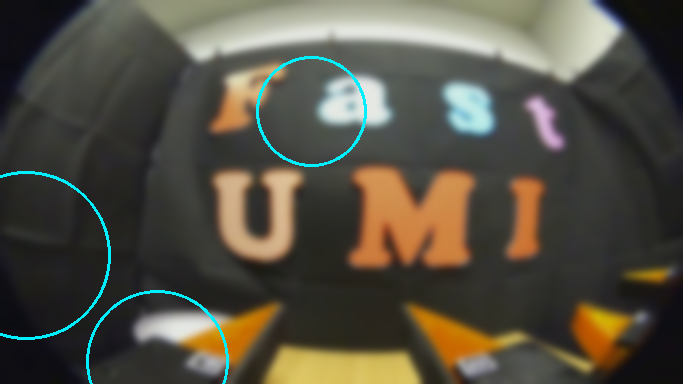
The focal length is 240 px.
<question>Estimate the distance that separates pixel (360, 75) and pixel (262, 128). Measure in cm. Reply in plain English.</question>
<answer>I'd say 37.1cm.</answer>
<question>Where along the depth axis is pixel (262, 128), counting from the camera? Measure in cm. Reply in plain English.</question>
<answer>62.7cm or so.</answer>
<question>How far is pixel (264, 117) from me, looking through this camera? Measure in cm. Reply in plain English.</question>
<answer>63.9cm or so.</answer>
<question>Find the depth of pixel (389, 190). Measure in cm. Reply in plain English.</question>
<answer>About 54.0cm from the camera.</answer>
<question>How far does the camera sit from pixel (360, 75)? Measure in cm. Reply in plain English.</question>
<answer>Pixel (360, 75) sits about 68.6cm away.</answer>
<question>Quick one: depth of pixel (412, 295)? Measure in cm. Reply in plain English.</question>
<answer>It's about 50.3cm away.</answer>
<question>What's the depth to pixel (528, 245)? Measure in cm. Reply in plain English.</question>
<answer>The camera is 51.9cm from pixel (528, 245).</answer>
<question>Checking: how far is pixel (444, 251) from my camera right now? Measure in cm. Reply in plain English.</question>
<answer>About 51.5cm.</answer>
